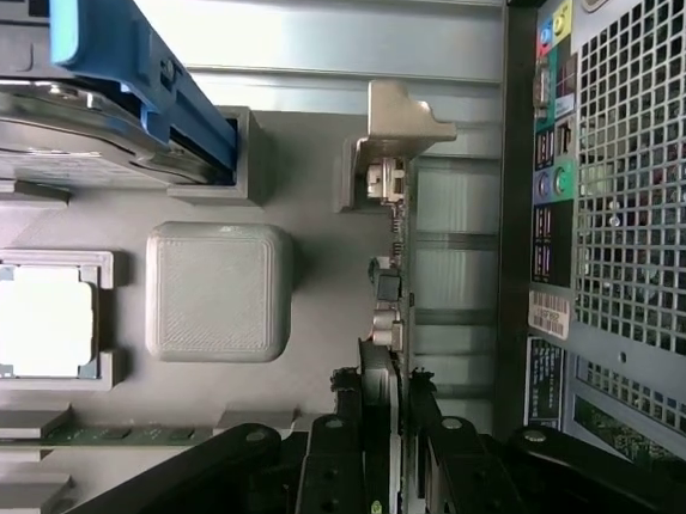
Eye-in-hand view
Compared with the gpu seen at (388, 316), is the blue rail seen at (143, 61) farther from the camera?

no

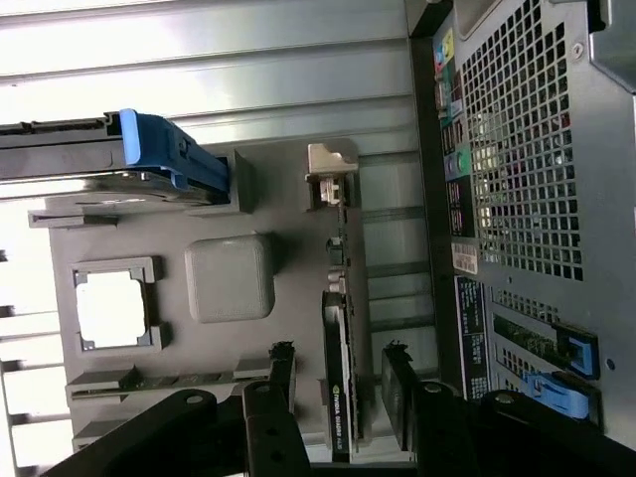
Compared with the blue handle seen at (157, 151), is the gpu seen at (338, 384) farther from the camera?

yes

